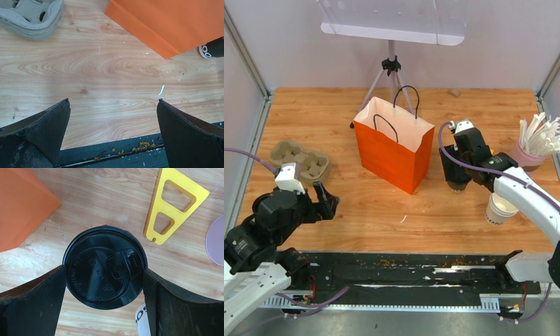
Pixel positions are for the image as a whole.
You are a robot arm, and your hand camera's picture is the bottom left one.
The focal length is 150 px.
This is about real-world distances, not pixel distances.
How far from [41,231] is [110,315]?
0.204 metres

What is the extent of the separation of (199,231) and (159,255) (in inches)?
3.54

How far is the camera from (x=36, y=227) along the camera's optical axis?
25.3 cm

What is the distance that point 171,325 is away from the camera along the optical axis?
2.99 inches

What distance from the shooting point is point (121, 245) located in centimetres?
13.8

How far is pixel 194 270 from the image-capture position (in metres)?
0.300

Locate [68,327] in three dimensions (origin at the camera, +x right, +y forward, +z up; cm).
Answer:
(-8.5, 29.0, -14.7)

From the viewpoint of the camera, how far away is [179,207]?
277mm

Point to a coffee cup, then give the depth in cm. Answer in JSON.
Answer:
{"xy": [104, 269], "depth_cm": 14.4}

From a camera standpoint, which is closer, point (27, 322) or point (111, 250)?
point (27, 322)

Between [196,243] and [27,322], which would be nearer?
[27,322]

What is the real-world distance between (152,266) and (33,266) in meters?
0.218

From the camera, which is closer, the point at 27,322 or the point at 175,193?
the point at 27,322

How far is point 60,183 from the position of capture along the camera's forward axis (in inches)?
9.83

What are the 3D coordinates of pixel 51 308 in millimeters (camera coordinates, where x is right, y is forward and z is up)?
(-44, 110, -42)

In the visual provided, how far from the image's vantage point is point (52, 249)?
26.5 cm

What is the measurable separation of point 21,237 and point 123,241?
180 mm

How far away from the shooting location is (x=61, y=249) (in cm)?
26.6
